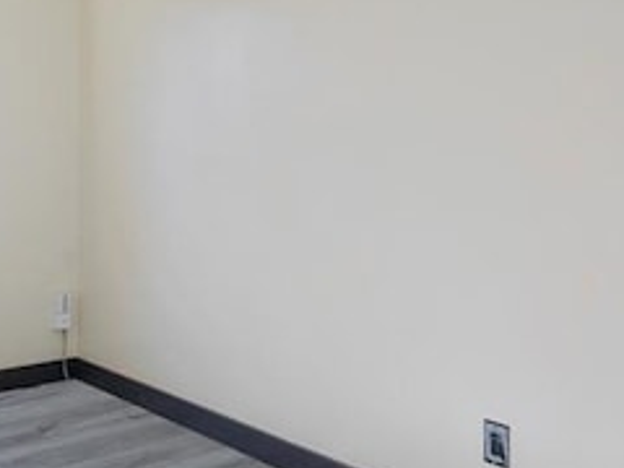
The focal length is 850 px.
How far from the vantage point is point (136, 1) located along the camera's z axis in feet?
12.5

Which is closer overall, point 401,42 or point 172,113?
point 401,42

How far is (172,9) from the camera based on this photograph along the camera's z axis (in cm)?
360

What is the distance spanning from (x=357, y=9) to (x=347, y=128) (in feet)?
1.29

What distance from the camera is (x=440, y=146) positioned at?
2627 mm

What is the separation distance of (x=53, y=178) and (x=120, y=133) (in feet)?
1.56

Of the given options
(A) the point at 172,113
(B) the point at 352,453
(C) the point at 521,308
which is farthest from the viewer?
(A) the point at 172,113

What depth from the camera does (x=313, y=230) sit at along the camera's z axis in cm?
303

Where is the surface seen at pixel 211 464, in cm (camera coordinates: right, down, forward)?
(-39, 86, 321)

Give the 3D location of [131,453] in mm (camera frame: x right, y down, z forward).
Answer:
(-712, 854, 3257)

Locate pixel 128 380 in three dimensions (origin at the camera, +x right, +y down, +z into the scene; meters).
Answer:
(-0.87, 0.69, 3.93)

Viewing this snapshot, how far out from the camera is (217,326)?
3.48 m

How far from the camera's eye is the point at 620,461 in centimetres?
232

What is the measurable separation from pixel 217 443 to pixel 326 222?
42.6 inches

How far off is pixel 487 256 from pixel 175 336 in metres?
1.63

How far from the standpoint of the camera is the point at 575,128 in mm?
2338

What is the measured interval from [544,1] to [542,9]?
0.07 ft

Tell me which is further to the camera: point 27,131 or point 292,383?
point 27,131

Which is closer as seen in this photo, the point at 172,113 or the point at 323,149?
the point at 323,149

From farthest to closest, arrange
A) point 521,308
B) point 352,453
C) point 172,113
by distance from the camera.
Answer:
point 172,113 > point 352,453 > point 521,308

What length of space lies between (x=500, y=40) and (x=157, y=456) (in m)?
1.95

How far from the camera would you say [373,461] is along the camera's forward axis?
288 cm

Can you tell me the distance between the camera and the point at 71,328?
4.24 m
